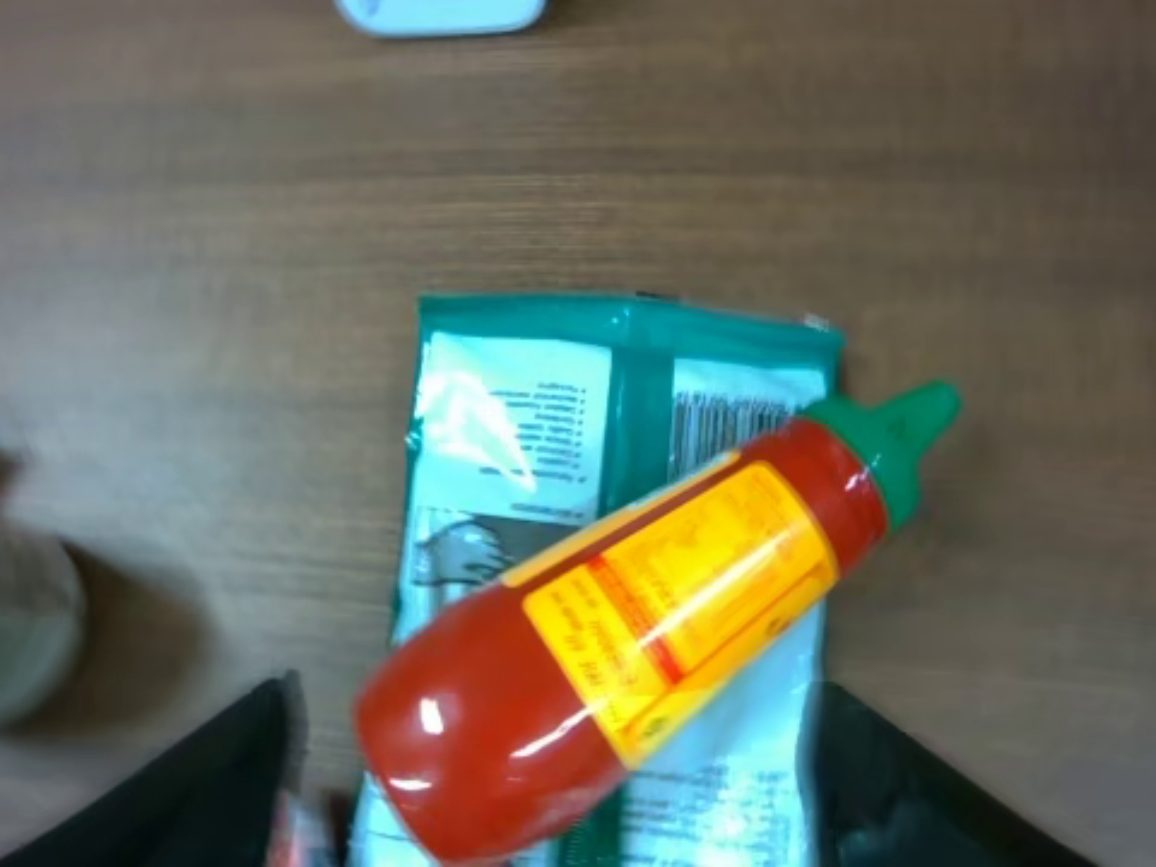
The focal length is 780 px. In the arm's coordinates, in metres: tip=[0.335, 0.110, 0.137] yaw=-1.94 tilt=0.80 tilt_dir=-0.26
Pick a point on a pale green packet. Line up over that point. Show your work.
Pale green packet: at (588, 393)
Spot straight below the gripper: (591, 725)
Error right in the image ≈ -0.004 m
Error up in the image ≈ 0.101 m
Image right, in the arm's axes = (cos(yaw), sin(yaw)) = (cos(-1.94), sin(-1.94)) = (-0.361, -0.933)
Image up, in the arm's axes = (-sin(yaw), cos(yaw)) = (0.933, -0.361)
Move = error right × image right + error up × image up = -0.004 × (-0.361, -0.933) + 0.101 × (0.933, -0.361) = (0.096, -0.033) m
Target = tip + move = (0.335, 0.110) + (0.096, -0.033) = (0.431, 0.077) m
Distance to move = √(0.096² + (-0.033)²) = 0.102 m
Lined up to begin with (within 0.02 m)? 0.102 ≥ 0.02, so no
